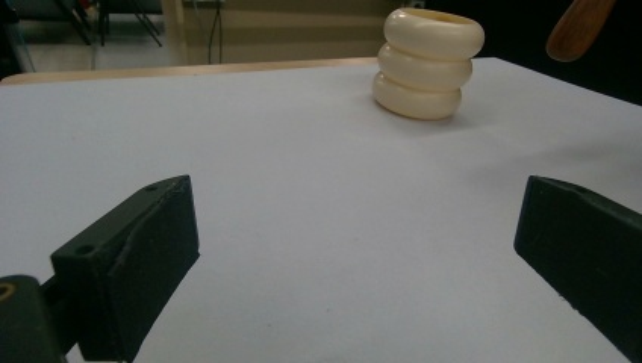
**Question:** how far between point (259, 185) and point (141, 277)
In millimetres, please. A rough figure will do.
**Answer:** ~174 millimeters.

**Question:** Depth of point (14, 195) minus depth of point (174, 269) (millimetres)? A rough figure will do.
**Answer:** ~124 millimeters.

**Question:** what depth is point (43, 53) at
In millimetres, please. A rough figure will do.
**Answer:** ~2410 millimeters.

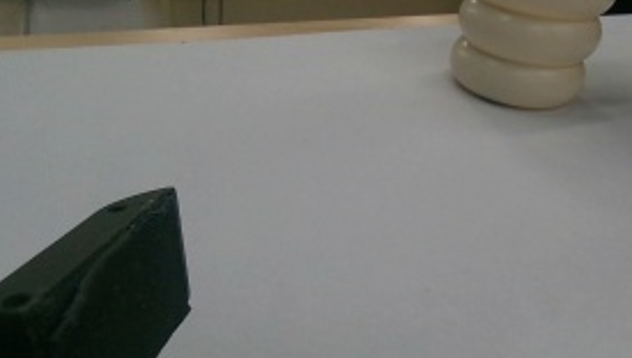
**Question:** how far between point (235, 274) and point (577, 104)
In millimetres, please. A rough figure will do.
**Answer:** ~304 millimeters.

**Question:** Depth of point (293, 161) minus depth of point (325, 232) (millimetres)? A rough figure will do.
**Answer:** ~51 millimeters.

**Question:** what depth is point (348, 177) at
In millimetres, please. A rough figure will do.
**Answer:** ~268 millimeters.

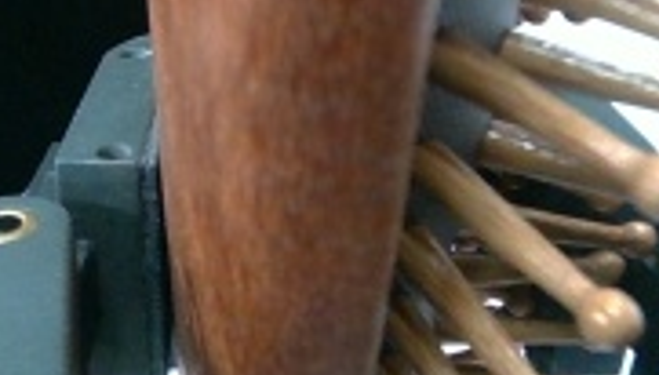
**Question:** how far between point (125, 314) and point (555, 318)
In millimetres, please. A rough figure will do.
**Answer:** ~45 millimeters.

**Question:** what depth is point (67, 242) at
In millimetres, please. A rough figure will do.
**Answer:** ~73 millimeters.

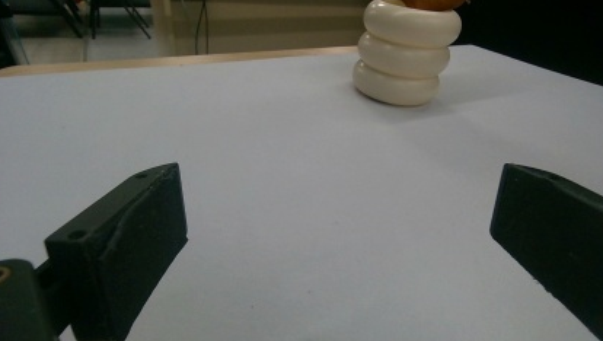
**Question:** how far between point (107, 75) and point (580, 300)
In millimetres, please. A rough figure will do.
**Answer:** ~424 millimeters.

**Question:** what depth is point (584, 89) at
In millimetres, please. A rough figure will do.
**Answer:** ~481 millimeters.

